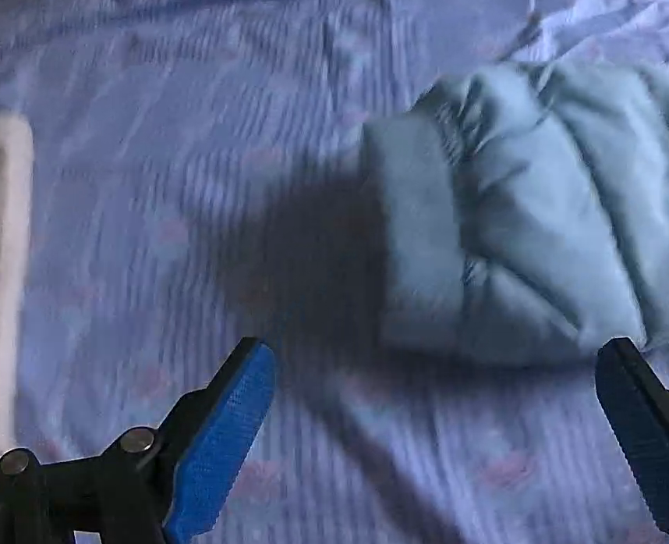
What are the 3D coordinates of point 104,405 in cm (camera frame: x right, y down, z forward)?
(-10.9, 6.3, 20.1)

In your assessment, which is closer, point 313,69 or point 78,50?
point 313,69

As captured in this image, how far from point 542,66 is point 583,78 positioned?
0.89 inches

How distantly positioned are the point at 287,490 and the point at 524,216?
0.140 metres

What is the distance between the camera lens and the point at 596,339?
16.2 centimetres

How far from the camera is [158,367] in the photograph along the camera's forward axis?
21.0cm

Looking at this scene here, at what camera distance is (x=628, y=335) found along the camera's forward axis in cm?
16.4

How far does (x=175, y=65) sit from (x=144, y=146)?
0.093 meters

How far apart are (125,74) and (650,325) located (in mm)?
392

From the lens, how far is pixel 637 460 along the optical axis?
7.5cm

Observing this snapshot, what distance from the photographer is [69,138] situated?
0.304 meters

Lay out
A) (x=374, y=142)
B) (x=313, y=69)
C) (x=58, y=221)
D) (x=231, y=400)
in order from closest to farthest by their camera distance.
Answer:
(x=231, y=400)
(x=374, y=142)
(x=58, y=221)
(x=313, y=69)

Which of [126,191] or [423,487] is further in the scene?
[126,191]

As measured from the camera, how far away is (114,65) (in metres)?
0.348

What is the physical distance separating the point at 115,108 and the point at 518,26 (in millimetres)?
327

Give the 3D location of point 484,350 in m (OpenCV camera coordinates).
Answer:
(0.056, 0.031, 0.176)

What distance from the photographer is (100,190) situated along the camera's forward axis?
0.895 feet

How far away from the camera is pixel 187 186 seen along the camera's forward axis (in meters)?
0.266

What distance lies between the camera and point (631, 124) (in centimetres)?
19.1

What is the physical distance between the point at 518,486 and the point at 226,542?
0.383 ft

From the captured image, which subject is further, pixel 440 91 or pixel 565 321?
pixel 440 91

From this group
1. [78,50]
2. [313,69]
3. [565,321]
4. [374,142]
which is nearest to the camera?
[565,321]

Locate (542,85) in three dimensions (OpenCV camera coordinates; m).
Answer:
(0.098, -0.090, 0.203)
